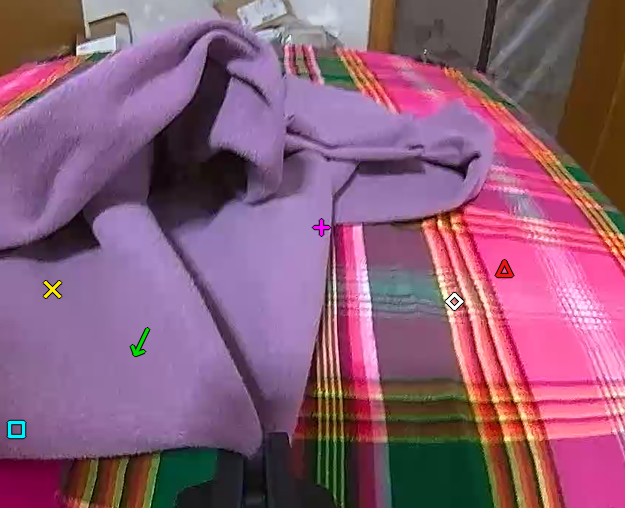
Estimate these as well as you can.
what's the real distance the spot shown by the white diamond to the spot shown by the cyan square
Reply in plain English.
The segment joining the spot shown by the white diamond and the spot shown by the cyan square has a length of 192 mm.

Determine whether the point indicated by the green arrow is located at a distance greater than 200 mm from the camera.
nope

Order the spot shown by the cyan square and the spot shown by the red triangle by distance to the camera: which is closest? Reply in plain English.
Looking at the spot shown by the cyan square and the spot shown by the red triangle, what sits nearer the lens is the spot shown by the cyan square.

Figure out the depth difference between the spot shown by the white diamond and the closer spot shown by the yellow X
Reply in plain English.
The extra depth of the spot shown by the white diamond over the spot shown by the yellow X is 35 mm.

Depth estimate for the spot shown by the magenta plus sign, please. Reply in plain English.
The spot shown by the magenta plus sign is at a depth of 220 mm.

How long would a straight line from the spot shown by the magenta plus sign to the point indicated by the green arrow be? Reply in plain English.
The direct distance between the spot shown by the magenta plus sign and the point indicated by the green arrow works out to 109 mm.

